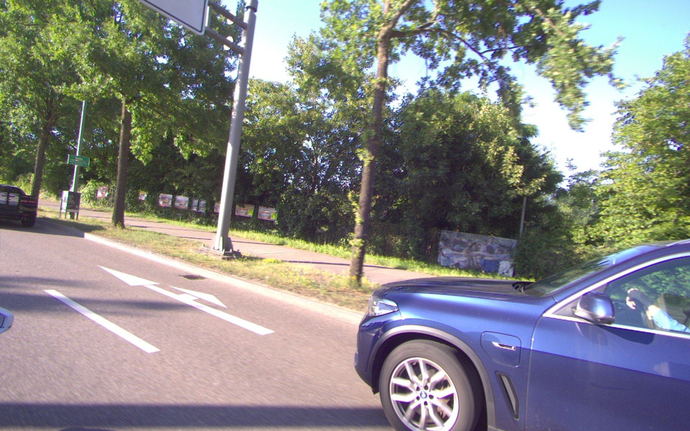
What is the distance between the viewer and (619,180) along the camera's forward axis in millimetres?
15997

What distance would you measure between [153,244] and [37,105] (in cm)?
1390

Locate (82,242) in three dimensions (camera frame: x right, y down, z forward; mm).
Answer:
(-7924, 496, 10650)

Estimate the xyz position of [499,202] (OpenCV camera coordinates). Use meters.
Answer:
(7.03, -1.00, 16.29)

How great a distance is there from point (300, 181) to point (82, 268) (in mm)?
11926

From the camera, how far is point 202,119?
13738 millimetres

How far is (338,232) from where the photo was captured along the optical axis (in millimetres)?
19501

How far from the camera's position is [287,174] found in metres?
24.0

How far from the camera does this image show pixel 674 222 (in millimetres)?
11682

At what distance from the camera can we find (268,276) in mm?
7747

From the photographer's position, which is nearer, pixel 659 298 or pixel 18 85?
pixel 659 298

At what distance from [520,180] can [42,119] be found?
24.6 m

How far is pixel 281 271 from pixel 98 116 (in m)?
16.6

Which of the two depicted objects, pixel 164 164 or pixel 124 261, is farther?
pixel 164 164

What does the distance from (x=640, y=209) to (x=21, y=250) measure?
1998cm

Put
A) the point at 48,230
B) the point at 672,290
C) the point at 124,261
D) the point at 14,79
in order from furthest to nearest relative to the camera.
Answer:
the point at 14,79 > the point at 48,230 > the point at 124,261 > the point at 672,290

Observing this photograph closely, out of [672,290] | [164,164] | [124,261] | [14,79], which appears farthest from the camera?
[164,164]

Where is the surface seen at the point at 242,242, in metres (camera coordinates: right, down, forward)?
(-4.36, 0.71, 14.83)

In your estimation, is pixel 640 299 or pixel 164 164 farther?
pixel 164 164

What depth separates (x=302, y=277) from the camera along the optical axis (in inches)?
290

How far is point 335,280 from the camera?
7.87 m

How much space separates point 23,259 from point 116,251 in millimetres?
2616

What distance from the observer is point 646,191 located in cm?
1296
